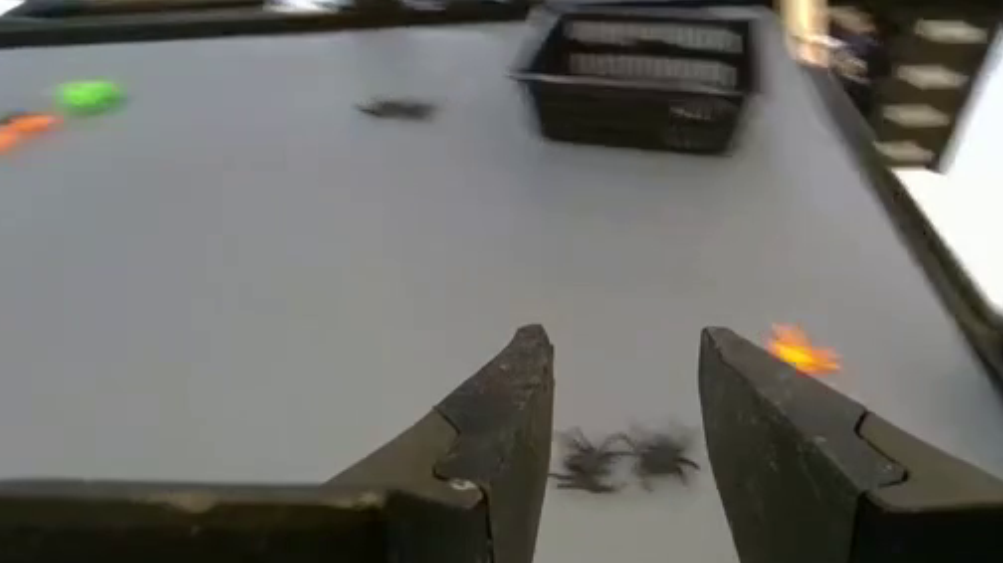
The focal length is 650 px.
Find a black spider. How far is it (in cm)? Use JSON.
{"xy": [588, 460], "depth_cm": 26.1}
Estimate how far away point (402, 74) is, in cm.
52.1
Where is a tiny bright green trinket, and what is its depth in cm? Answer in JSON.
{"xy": [88, 96], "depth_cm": 50.2}
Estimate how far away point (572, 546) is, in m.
0.236
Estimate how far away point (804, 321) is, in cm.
31.1
